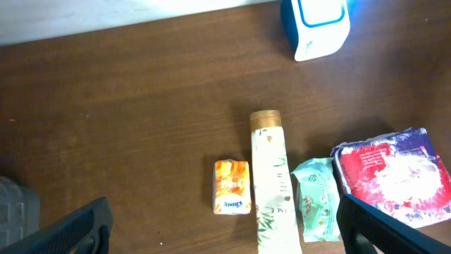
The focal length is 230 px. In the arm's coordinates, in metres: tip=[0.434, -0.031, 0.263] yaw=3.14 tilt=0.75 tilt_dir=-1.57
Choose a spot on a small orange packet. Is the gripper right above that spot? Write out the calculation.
Small orange packet: pixel (232, 202)
Where the gripper would land: (225, 199)
Error right in the picture ≈ 0.011 m
Error up in the picture ≈ -0.003 m
Picture right, in the arm's axes = (cos(yaw), sin(yaw)) = (cos(3.14), sin(3.14)) = (-1.000, 0.002)
Picture up, in the arm's axes = (-sin(yaw), cos(yaw)) = (-0.002, -1.000)
Move = error right * picture right + error up * picture up = 0.011 * (-1.000, 0.002) + (-0.003) * (-0.002, -1.000) = (-0.011, 0.003) m
Goal = tip + move = (0.434, -0.031) + (-0.011, 0.003) = (0.423, -0.028) m
Distance to move = sqrt((-0.011)^2 + 0.003^2) = 0.011 m
Lined up (within 0.02 m)? 0.011 < 0.02, so yes
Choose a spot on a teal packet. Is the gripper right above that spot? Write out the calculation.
Teal packet: pixel (317, 198)
Where the gripper would land: (225, 199)
Error right in the picture ≈ 0.127 m
Error up in the picture ≈ 0.003 m
Picture right, in the arm's axes = (cos(yaw), sin(yaw)) = (cos(3.14), sin(3.14)) = (-1.000, 0.002)
Picture up, in the arm's axes = (-sin(yaw), cos(yaw)) = (-0.002, -1.000)
Move = error right * picture right + error up * picture up = 0.127 * (-1.000, 0.002) + 0.003 * (-0.002, -1.000) = (-0.127, -0.003) m
Goal = tip + move = (0.434, -0.031) + (-0.127, -0.003) = (0.307, -0.034) m
Distance to move = sqrt((-0.127)^2 + (-0.003)^2) = 0.127 m
Lined up (within 0.02 m)? 0.127 >= 0.02, so no
